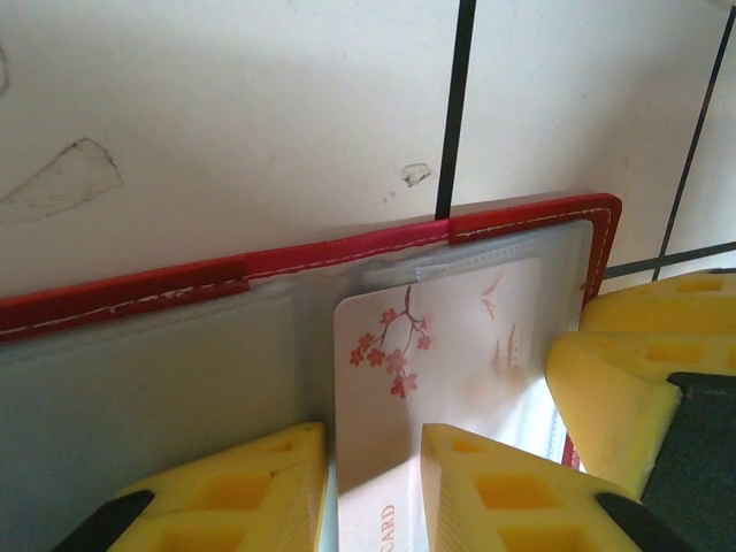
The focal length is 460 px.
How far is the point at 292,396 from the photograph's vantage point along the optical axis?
85mm

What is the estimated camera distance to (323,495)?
9.1 cm

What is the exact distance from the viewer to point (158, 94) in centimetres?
6.0

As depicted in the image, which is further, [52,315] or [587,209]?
[587,209]

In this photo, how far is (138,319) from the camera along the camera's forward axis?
6.6 centimetres

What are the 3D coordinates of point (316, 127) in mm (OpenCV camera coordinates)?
(-8, -25, 73)

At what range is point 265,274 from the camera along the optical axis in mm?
75

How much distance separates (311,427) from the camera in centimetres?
8.6

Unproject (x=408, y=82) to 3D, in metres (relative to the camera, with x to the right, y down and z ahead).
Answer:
(0.008, -0.035, 0.080)

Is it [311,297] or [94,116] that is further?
[311,297]

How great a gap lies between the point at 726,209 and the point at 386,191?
0.15m

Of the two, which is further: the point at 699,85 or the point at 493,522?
the point at 699,85

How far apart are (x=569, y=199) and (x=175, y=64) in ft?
0.30

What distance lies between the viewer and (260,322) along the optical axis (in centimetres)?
7.7

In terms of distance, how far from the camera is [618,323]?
4.79 inches

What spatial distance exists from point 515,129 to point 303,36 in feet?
0.17

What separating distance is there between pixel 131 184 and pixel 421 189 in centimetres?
5.1

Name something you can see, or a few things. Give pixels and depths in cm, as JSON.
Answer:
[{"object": "blossom-printed credit card", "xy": [460, 334], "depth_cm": 9.7}]
